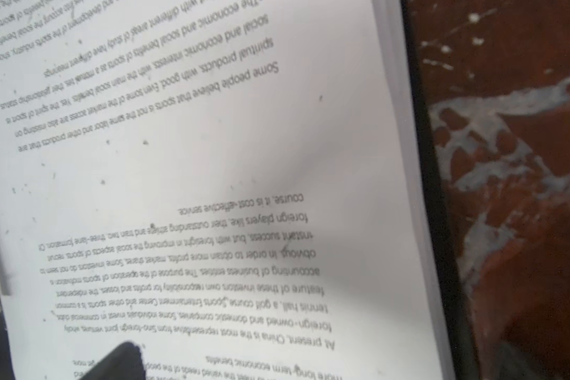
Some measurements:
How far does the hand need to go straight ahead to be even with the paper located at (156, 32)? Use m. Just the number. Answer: 0.067
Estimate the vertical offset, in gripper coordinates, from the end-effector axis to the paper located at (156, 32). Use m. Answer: up 0.068
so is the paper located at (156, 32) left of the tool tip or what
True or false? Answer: True
